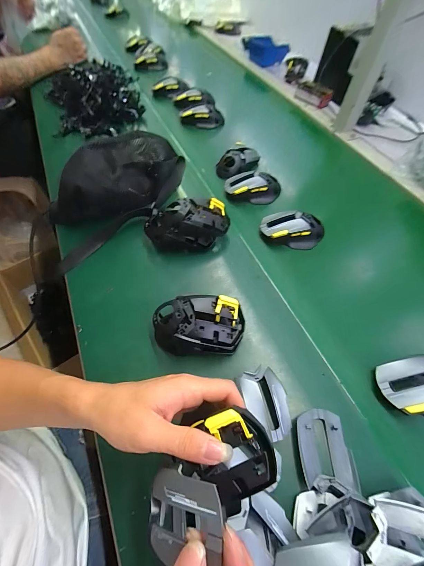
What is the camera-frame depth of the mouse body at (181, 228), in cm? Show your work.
Edges: (144, 227), (230, 224)
Actual span across the line of sight ≈ 14.4 cm
Span in the image = √((230 − 144)² + (227 − 224)²) = 86 px
Focal length ≈ 260 px
Distance from the camera = focal length × actual span ÷ span in the image = 260 × 14.4 ÷ 86 = 43.5 cm
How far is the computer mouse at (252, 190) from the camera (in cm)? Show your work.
Edges: (224, 186), (281, 190)
Actual span across the line of sight ≈ 11.7 cm
Span in the image = √((281 − 224)² + (190 − 186)²) = 57 px
Distance from the camera = focal length × actual span ÷ span in the image = 260 × 11.7 ÷ 57 = 53.4 cm
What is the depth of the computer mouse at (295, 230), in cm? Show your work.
Edges: (260, 223), (324, 235)
Actual span across the line of sight ≈ 11.8 cm
Span in the image = √((324 − 260)² + (235 − 223)²) = 65 px
Distance from the camera = focal length × actual span ÷ span in the image = 260 × 11.8 ÷ 65 = 47.2 cm
